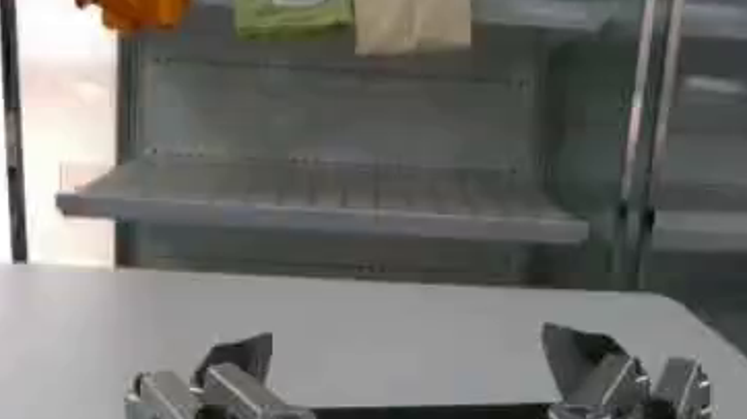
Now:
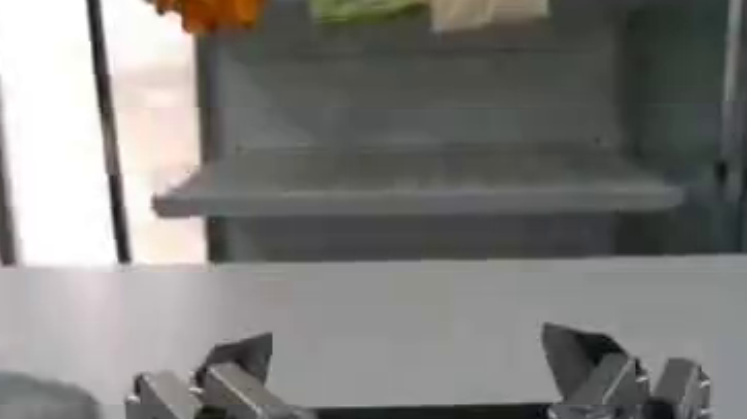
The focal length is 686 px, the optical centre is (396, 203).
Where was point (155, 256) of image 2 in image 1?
[56, 257]
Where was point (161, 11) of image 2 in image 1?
[81, 4]
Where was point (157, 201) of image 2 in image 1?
[62, 199]
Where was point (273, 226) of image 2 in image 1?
[185, 233]
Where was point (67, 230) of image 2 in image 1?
out of view
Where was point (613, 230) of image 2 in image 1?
[524, 261]
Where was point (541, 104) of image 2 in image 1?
[462, 132]
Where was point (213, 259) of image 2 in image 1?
[121, 263]
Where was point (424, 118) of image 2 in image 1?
[346, 136]
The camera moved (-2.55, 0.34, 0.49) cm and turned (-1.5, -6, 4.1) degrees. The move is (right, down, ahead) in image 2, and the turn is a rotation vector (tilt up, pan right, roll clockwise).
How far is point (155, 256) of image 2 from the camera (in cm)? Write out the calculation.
Match in image 1: (56, 257)
Lens distortion: small
Corrected for the turn = (56, 257) rotated by (1.5, 6, -4.1) degrees = (146, 258)
Parallax in x = 146 - 155 = -9 px, too small to triangulate
Depth by eye ≈ 180.3 cm
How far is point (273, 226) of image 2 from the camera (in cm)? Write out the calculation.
Match in image 1: (185, 233)
Lens distortion: small
Corrected for the turn = (185, 233) rotated by (1.5, 6, -4.1) degrees = (264, 227)
Parallax in x = 264 - 273 = -9 px, too small to triangulate
Depth by eye ≈ 154.9 cm
